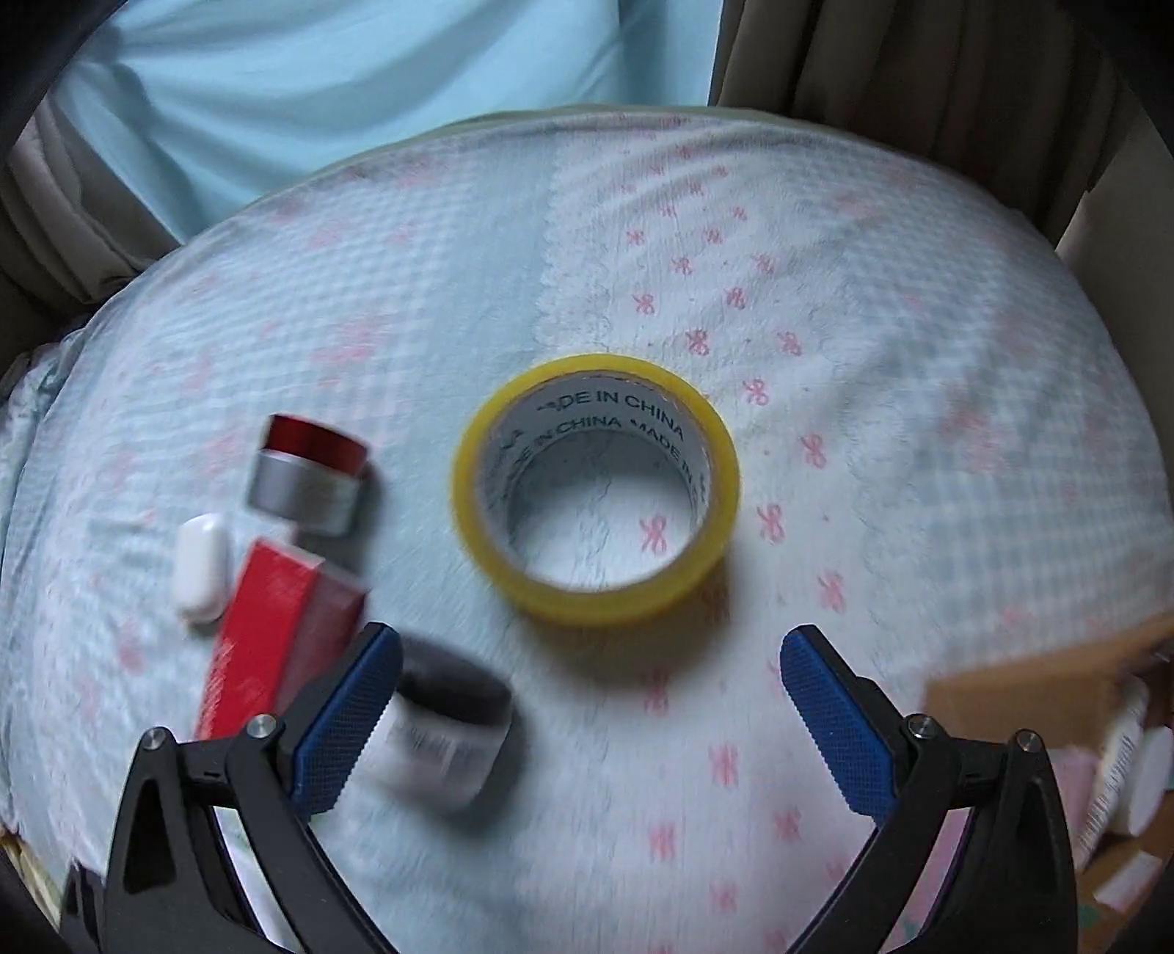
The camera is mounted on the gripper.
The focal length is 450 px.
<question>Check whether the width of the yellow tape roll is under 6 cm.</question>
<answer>No.</answer>
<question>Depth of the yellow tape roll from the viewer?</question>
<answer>16.8 cm.</answer>
